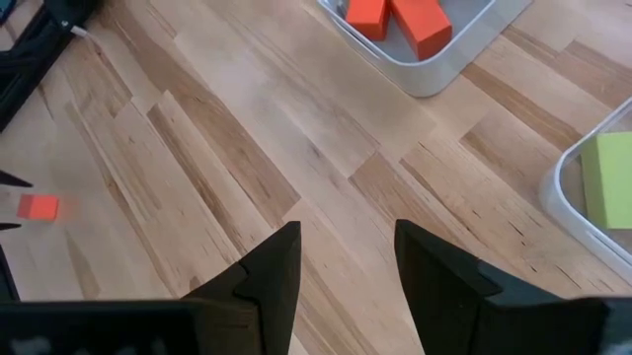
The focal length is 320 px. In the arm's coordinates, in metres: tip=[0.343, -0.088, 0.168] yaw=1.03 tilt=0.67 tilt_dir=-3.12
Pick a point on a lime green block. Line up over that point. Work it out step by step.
Lime green block: at (606, 151)
Spot straight below the gripper: (417, 238)
Error right in the image ≈ 0.124 m
Error up in the image ≈ 0.054 m
Image right, in the arm's axes = (cos(yaw), sin(yaw)) = (cos(1.03), sin(1.03)) = (0.515, 0.857)
Image up, in the arm's axes = (-sin(yaw), cos(yaw)) = (-0.857, 0.515)
Move = error right × image right + error up × image up = 0.124 × (0.515, 0.857) + 0.054 × (-0.857, 0.515) = (0.018, 0.134) m
Goal = tip + move = (0.343, -0.088) + (0.018, 0.134) = (0.361, 0.046) m
Distance to move = √(0.018² + 0.134²) = 0.135 m
Lined up before moving (within 0.02 m)? 0.135 ≥ 0.02, so no
